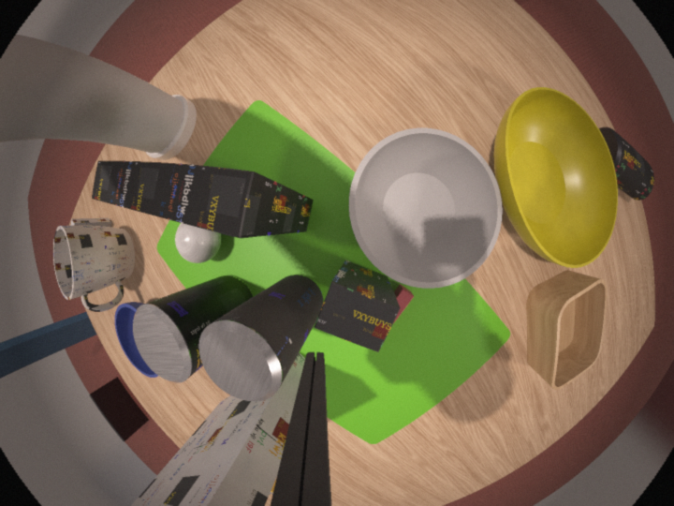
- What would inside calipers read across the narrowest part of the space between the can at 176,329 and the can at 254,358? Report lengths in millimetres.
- 22 mm
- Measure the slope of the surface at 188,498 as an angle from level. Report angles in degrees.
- 90 deg
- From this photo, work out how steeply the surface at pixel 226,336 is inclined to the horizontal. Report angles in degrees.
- 0 deg
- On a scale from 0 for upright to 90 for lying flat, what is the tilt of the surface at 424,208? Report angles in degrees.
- 90 deg
